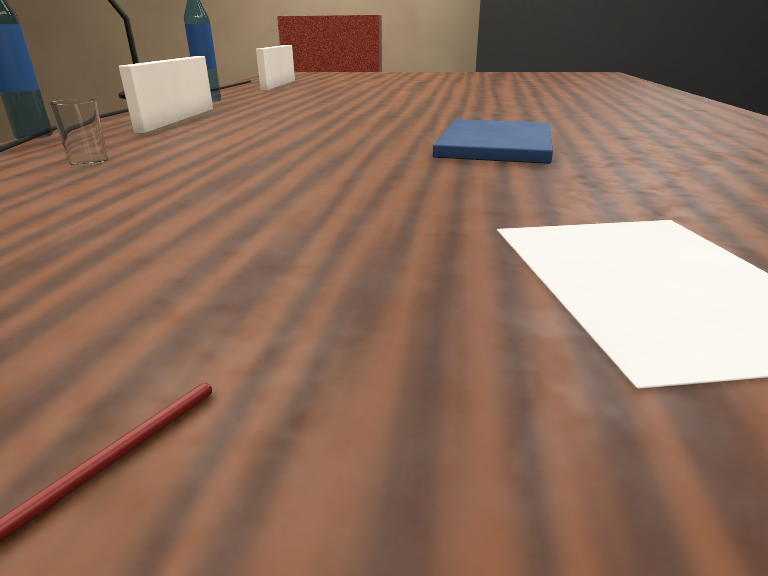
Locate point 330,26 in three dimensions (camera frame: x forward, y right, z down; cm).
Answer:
(304.6, -32.2, -157.3)

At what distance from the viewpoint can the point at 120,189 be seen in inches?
27.34

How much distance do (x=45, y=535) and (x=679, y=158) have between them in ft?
3.041

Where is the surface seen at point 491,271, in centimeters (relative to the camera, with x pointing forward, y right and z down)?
(45.4, 9.6, -1.5)

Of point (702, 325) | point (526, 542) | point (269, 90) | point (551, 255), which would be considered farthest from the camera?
point (269, 90)

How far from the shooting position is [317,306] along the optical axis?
1.314 feet

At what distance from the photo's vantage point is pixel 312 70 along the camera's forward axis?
3173mm

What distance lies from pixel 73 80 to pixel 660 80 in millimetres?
4283

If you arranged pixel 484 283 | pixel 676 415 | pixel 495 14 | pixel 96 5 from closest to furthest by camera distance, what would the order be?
1. pixel 676 415
2. pixel 484 283
3. pixel 495 14
4. pixel 96 5

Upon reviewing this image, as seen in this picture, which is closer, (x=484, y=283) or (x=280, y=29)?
(x=484, y=283)

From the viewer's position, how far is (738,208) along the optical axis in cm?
60.1

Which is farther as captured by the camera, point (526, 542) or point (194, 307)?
point (194, 307)

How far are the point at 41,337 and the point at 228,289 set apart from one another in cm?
13.6

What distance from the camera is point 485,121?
40.27 inches

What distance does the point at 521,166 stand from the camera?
2.581 ft

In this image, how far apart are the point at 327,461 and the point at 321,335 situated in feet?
0.391

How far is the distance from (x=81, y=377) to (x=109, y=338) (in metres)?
0.045

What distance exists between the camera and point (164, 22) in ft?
12.361

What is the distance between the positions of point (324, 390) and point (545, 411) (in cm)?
13.0

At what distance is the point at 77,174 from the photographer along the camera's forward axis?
76.8 centimetres

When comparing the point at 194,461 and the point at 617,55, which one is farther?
the point at 617,55

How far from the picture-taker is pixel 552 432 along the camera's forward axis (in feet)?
0.902

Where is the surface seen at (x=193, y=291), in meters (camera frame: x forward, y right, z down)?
(0.425, -0.160, 0.003)
